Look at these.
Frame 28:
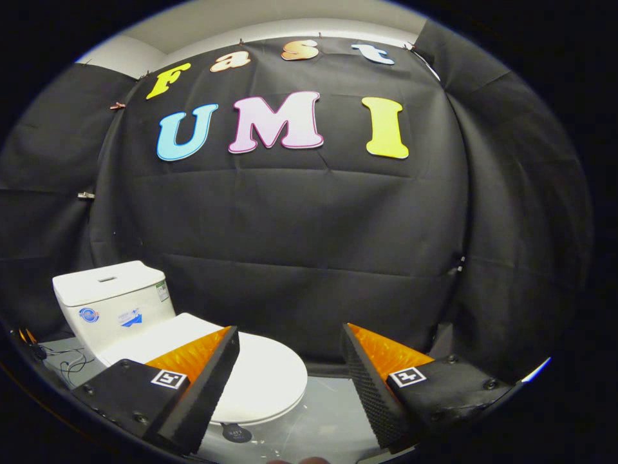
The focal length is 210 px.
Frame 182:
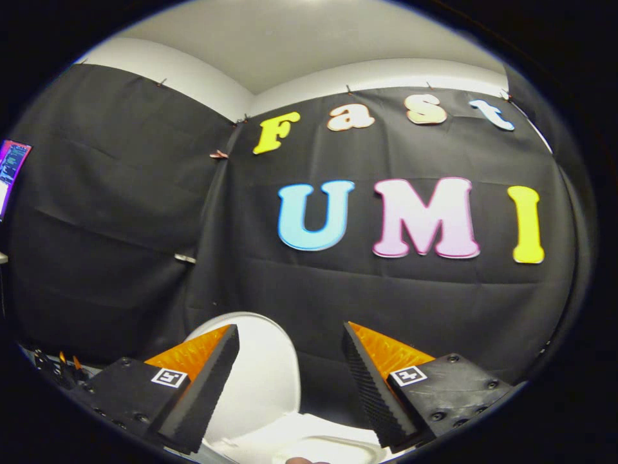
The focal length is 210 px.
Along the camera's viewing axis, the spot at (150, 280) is 0.758 m out.
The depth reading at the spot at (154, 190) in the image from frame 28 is 0.721 m.
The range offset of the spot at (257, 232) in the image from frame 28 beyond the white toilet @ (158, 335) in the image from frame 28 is 0.335 m.
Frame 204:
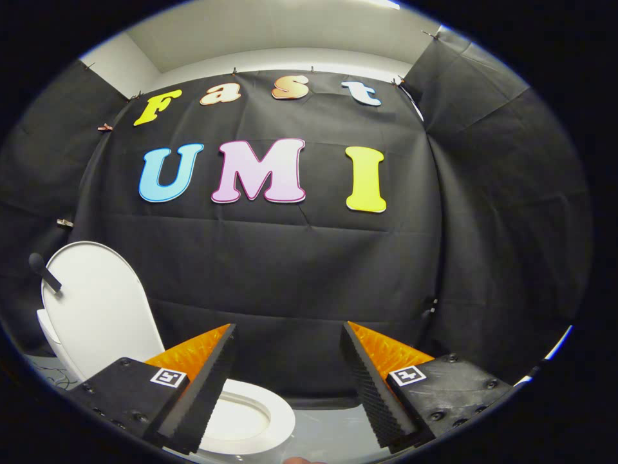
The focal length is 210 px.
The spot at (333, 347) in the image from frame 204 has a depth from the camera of 0.619 m.
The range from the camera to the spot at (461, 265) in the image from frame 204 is 0.596 m.
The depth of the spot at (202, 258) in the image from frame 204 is 0.657 m.
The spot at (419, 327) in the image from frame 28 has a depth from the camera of 0.644 m.
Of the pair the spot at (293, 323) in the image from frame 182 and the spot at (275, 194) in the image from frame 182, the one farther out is the spot at (275, 194) in the image from frame 182.
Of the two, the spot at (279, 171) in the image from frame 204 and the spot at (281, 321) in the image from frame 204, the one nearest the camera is the spot at (281, 321) in the image from frame 204.
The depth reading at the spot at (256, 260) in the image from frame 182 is 0.869 m.
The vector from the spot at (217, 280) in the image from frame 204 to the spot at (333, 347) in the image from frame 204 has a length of 0.478 m.
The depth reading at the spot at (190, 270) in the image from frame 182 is 0.955 m.
